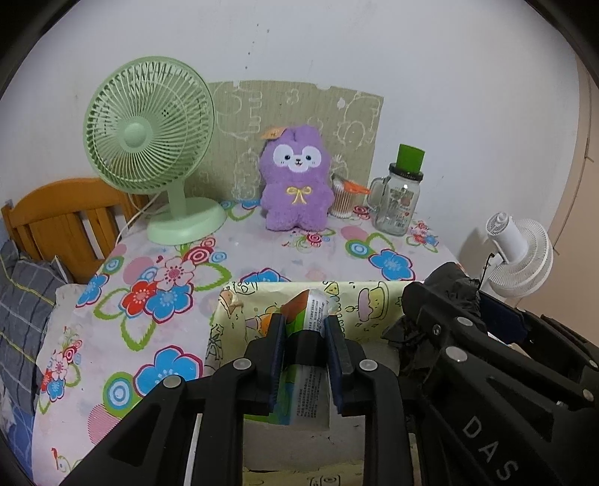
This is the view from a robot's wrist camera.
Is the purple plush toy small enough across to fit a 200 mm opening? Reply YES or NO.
YES
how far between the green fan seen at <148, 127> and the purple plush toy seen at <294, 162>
Approx. 260 mm
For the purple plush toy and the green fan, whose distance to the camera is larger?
The purple plush toy
